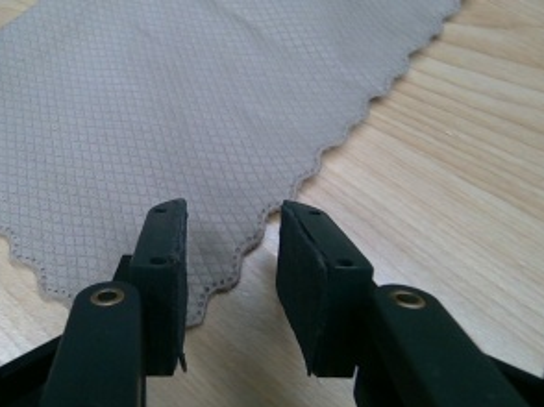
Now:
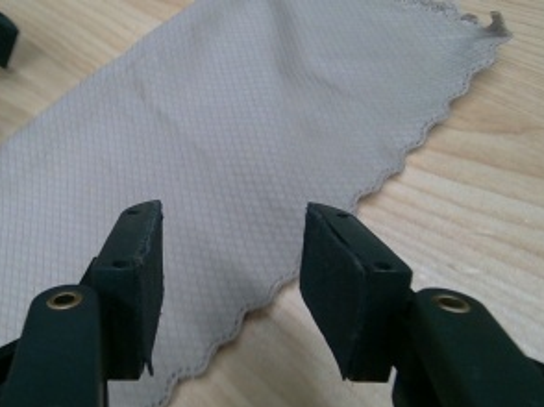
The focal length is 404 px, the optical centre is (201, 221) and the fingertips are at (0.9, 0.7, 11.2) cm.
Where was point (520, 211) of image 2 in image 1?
[507, 91]
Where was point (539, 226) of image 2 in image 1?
[526, 102]
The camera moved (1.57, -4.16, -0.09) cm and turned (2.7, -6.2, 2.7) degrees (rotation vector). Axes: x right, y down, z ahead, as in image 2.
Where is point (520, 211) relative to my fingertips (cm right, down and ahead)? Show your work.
Match in image 1: (507, 91)
Lens distortion: small
Corrected for the turn = (507, 91) rotated by (-2.7, 6.2, -2.7) degrees = (570, 84)
Shift in y = 84 - 211 = -127 px
Pixels from centre = 84 - 221 = -137 px
Depth = (focal length * move down - pixels from centre * move ahead) / shift = (404 * (-4.16) - (-137) * (-0.09)) / (-127) = (-1680.64 - 12.33) / (-127) = -1692.97 / (-127) = 13.3 cm
Right of the camera ≈ 10.7 cm
Down from the camera ≈ -0.3 cm
From the fingertips = (right, down, depth) - fingertips = (10.7, -0.3, 13.3) - (0.9, 0.7, 11.2) = (9.8, -1.0, 2.1) cm
Is that point where the fingertips would close? no
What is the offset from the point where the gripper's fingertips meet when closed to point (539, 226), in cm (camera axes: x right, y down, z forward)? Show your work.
Match in image 1: (526, 102)
Lens distortion: small
Corrected for the turn = (526, 102) rotated by (-2.7, 6.2, -2.7) degrees = (593, 94)
Shift in y = 94 - 226 = -132 px
Pixels from centre = 94 - 221 = -127 px
Depth = (focal length * move down - pixels from centre * move ahead) / shift = (404 * (-4.16) - (-127) * (-0.09)) / (-132) = (-1680.64 - 11.43) / (-132) = -1692.07 / (-132) = 12.8 cm
Right of the camera ≈ 10.9 cm
Down from the camera ≈ 0.2 cm
From the fingertips = (right, down, depth) - fingertips = (10.9, 0.2, 12.8) - (0.9, 0.7, 11.2) = (10.0, -0.5, 1.6) cm
Is that point where the fingertips would close? no
